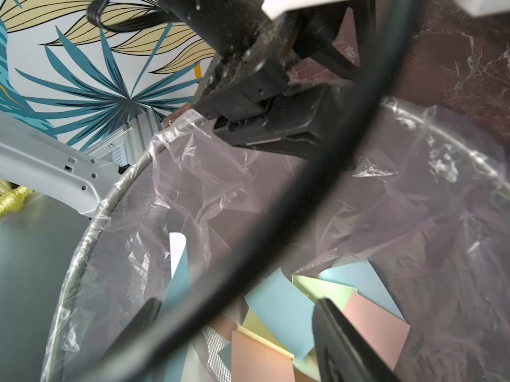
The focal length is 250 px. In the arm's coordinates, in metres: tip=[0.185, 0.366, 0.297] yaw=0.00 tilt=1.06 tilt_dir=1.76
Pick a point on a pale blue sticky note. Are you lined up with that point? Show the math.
Pale blue sticky note: at (279, 303)
Going straight down, the gripper lands at: (297, 327)
Gap right in the image ≈ -0.017 m
Gap up in the image ≈ 0.019 m
Image right, in the arm's axes = (cos(yaw), sin(yaw)) = (cos(0.00), sin(0.00)) = (1.000, 0.000)
Image up, in the arm's axes = (-sin(yaw), cos(yaw)) = (0.000, 1.000)
Move = gap right × image right + gap up × image up = -0.017 × (1.000, 0.000) + 0.019 × (0.000, 1.000) = (-0.017, 0.019) m
New position = tip + move = (0.185, 0.366) + (-0.017, 0.019) = (0.168, 0.385) m
Length of the move = √((-0.017)² + 0.019²) = 0.025 m
Lined up (within 0.02 m)? 0.025 ≥ 0.02, so no
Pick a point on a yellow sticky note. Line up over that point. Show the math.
Yellow sticky note: at (319, 289)
Going straight down, the gripper lands at: (297, 327)
Gap right in the image ≈ 0.023 m
Gap up in the image ≈ 0.033 m
Image right, in the arm's axes = (cos(yaw), sin(yaw)) = (cos(0.00), sin(0.00)) = (1.000, 0.000)
Image up, in the arm's axes = (-sin(yaw), cos(yaw)) = (0.000, 1.000)
Move = gap right × image right + gap up × image up = 0.023 × (1.000, 0.000) + 0.033 × (0.000, 1.000) = (0.023, 0.033) m
New position = tip + move = (0.185, 0.366) + (0.023, 0.033) = (0.208, 0.399) m
Length of the move = √(0.023² + 0.033²) = 0.040 m
Lined up before moving (within 0.02 m)? 0.040 ≥ 0.02, so no
